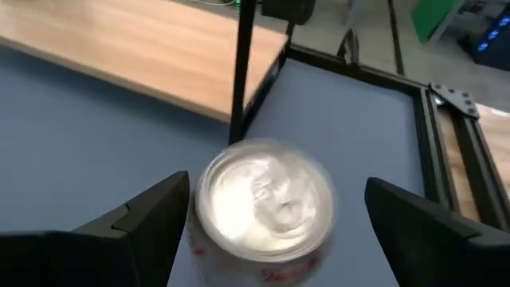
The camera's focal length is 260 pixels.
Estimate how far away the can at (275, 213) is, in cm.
10.4
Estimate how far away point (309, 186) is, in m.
0.111
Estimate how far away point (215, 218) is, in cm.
9.8
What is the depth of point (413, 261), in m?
0.078
